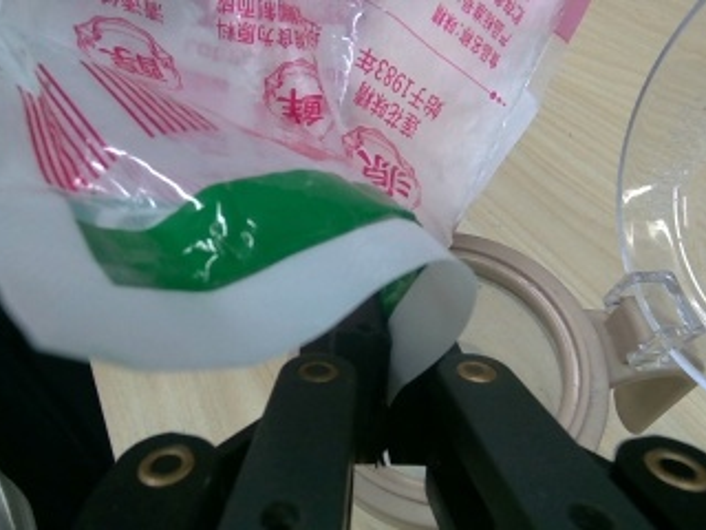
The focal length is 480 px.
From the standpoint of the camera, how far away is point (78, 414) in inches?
13.50

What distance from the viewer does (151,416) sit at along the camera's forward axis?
220 millimetres

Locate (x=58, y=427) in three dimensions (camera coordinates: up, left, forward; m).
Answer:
(-0.118, 0.214, 0.335)

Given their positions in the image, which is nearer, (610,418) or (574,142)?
(610,418)

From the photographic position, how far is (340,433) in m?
0.06

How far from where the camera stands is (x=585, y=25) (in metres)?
0.35

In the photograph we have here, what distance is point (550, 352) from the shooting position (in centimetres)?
12.6

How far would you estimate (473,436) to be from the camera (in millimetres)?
64

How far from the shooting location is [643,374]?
122 millimetres

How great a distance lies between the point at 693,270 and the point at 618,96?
0.423 feet

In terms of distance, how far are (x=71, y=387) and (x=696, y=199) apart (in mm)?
417

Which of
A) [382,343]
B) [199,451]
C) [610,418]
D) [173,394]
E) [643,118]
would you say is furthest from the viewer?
[173,394]

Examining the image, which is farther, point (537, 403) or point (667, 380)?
point (667, 380)

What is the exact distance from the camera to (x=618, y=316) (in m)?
0.12

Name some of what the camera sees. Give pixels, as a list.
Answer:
- film [245, 246]

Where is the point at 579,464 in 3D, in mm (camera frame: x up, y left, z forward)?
(-24, -27, 58)
